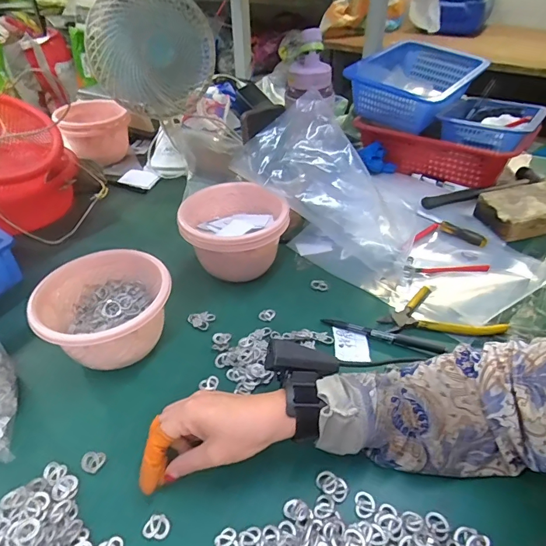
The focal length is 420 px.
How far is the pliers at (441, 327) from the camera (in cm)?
53.9
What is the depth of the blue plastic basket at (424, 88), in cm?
83.6
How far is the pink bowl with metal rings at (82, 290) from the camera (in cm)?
49.8
